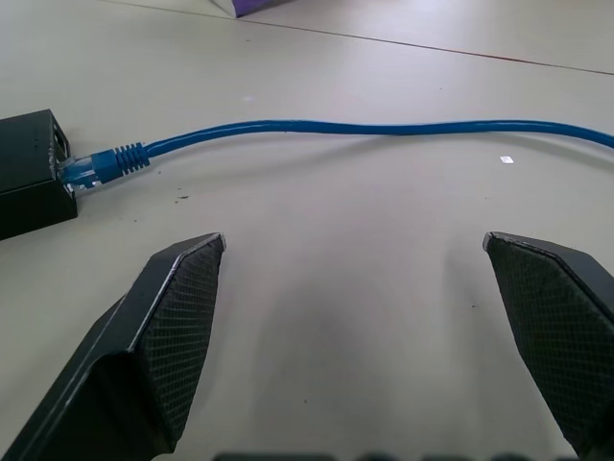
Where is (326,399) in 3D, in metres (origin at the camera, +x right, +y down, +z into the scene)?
(0.006, 0.041, 0.091)

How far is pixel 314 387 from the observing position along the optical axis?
93mm

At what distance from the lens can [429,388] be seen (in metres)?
0.092

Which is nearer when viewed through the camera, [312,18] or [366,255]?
[366,255]

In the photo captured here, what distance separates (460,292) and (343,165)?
62 mm

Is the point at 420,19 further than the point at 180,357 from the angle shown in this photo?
Yes

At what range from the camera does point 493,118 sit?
0.533ft

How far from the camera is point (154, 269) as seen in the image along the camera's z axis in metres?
0.073

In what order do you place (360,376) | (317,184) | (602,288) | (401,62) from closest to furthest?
1. (602,288)
2. (360,376)
3. (317,184)
4. (401,62)

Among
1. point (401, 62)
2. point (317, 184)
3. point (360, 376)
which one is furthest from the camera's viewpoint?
point (401, 62)

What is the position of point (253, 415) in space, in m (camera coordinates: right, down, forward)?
(-0.011, 0.043, 0.088)

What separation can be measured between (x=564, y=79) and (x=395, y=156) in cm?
11.3

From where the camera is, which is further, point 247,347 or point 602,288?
point 247,347

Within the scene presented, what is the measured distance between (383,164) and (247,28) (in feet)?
0.495

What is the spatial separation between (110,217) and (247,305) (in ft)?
0.201

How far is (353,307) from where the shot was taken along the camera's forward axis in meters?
0.106

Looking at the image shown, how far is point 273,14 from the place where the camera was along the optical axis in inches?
9.74

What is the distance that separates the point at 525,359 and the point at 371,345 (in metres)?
0.035

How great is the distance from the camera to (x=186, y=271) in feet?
0.251

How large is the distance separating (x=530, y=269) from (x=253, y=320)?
68 mm

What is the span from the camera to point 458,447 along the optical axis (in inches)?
3.29

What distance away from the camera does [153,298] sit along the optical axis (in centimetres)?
6.5

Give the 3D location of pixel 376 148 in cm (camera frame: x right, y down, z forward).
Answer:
(2.9, -3.2, 14.9)
